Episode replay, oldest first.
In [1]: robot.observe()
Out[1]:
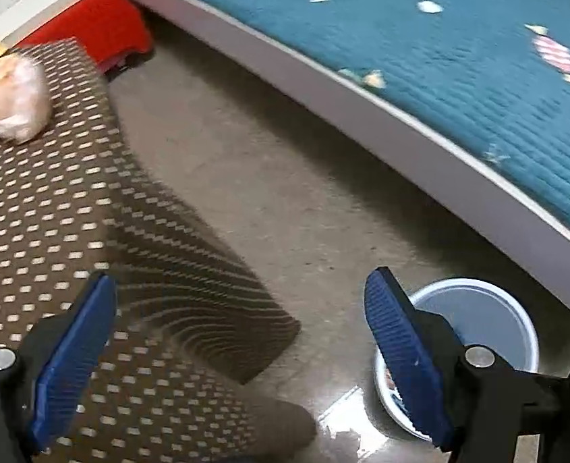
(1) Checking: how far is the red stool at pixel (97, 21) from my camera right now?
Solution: 1165 mm
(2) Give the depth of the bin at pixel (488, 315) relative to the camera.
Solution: 630 mm
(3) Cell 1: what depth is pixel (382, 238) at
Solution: 943 mm
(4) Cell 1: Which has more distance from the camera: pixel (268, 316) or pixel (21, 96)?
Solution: pixel (268, 316)
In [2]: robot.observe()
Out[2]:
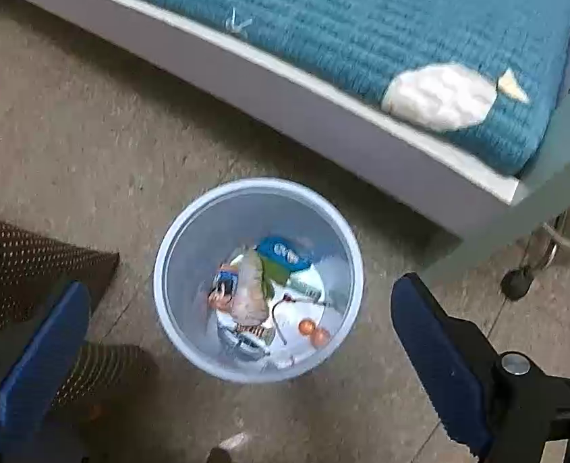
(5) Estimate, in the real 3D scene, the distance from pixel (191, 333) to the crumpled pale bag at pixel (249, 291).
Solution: 188 mm
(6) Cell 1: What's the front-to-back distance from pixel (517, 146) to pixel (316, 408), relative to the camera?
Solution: 297 mm
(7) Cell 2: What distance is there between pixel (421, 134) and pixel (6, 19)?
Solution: 1268 mm
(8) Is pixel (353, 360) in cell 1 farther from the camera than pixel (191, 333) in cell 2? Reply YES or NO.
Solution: YES
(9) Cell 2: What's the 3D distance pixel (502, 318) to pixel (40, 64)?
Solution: 1228 mm
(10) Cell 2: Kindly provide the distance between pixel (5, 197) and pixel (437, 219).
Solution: 883 mm
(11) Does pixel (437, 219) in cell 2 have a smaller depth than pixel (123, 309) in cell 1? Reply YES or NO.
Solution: NO
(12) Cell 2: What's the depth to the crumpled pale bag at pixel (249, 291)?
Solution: 719 mm
